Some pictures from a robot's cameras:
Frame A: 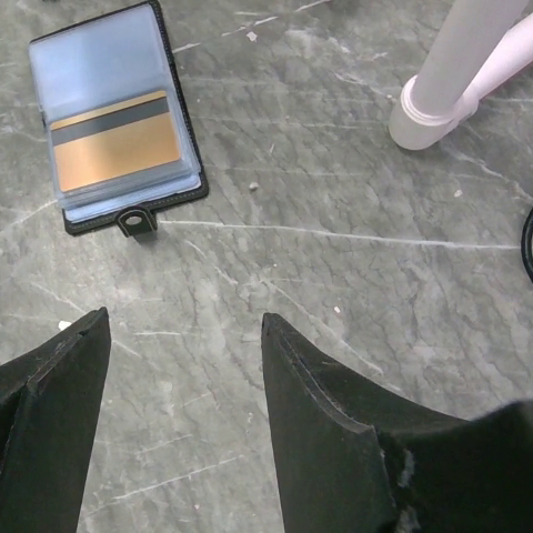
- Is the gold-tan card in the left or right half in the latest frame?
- Left
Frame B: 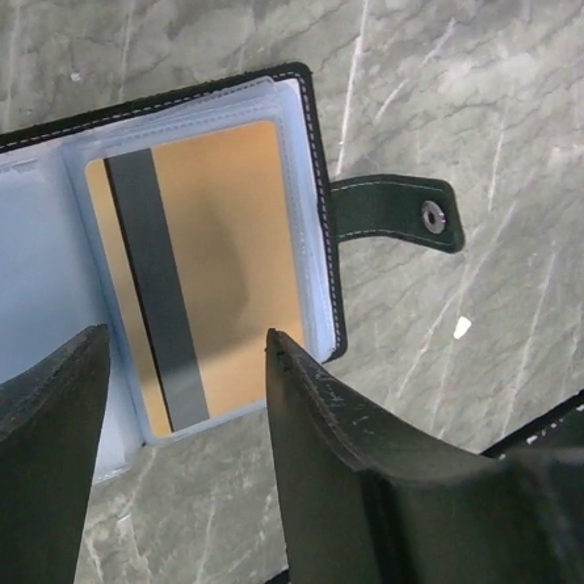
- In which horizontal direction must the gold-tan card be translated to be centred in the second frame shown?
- Right
